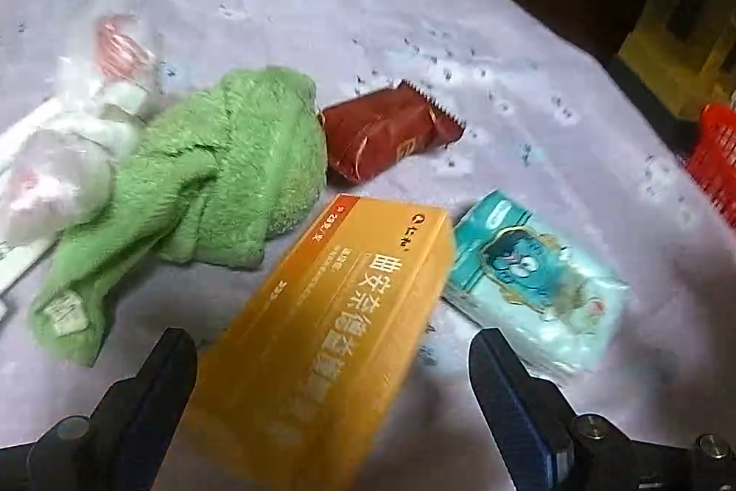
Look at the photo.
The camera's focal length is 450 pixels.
Query: If the arm is centered on the dark red snack wrapper and needs to be centered on the teal tissue pack, does it move right or left in the camera view? Return JSON.
Result: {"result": "right"}
Query: Which of the dark red snack wrapper or the teal tissue pack does not have the other one to its right, from the camera's view? Return JSON.
Result: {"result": "the teal tissue pack"}
